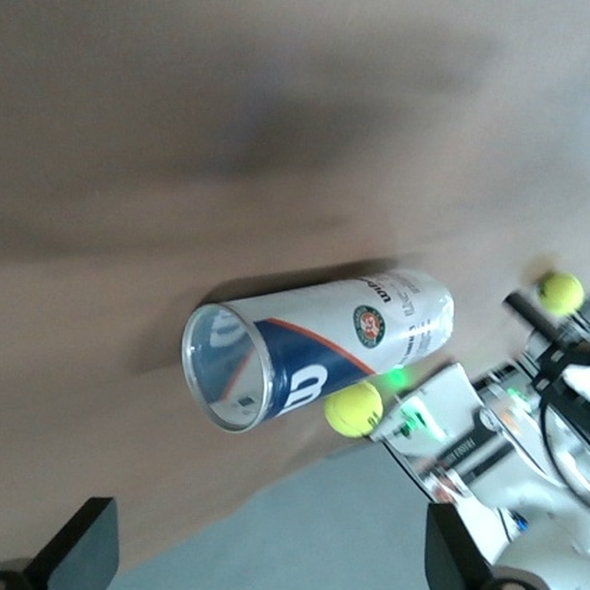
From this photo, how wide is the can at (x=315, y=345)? 8.3 cm
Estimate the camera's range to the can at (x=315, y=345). 31.2 cm
